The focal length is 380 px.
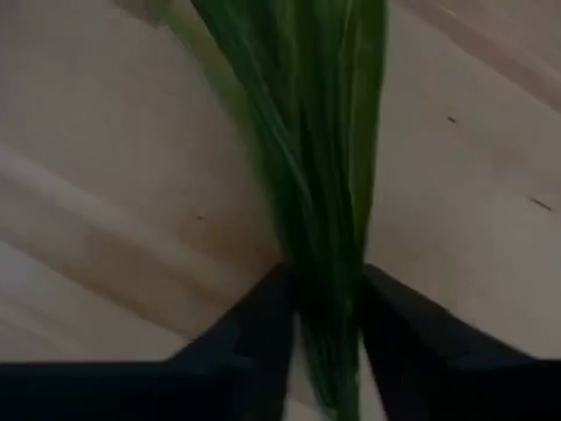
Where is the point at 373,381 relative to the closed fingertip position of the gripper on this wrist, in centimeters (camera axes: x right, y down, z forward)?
(1.2, 2.7, -0.7)

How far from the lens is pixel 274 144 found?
0.089 metres

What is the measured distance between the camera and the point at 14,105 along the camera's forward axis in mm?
91

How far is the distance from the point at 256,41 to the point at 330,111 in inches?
0.90

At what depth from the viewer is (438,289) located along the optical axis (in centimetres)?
10.1

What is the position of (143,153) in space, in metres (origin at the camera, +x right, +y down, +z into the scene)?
(-0.034, -0.014, 0.094)

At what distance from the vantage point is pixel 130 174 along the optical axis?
0.094 m

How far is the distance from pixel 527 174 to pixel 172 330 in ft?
0.339

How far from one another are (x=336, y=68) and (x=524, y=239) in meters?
0.069

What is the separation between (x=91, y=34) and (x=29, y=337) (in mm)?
77

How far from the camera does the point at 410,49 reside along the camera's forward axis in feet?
0.309

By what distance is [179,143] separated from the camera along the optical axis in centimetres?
9.4

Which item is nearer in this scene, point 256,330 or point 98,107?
point 256,330

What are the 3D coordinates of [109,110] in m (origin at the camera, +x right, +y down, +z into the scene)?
(-0.041, -0.024, 0.092)

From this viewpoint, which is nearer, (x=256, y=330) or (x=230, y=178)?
(x=256, y=330)

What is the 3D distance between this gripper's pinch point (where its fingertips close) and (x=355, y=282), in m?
0.016

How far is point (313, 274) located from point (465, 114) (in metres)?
0.057

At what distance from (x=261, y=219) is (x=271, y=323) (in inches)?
1.31

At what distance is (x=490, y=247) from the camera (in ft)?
0.332

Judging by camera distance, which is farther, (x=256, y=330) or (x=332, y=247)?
(x=332, y=247)

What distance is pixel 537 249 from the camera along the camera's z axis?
0.335 ft

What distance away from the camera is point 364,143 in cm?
9.1

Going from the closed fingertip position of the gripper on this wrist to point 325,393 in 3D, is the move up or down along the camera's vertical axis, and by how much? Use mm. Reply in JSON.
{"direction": "down", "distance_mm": 28}

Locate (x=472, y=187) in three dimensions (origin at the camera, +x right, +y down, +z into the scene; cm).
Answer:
(5.1, -0.6, 9.9)

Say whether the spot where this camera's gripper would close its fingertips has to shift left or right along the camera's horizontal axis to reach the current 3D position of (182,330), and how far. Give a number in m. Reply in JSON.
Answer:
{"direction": "left", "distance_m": 0.039}
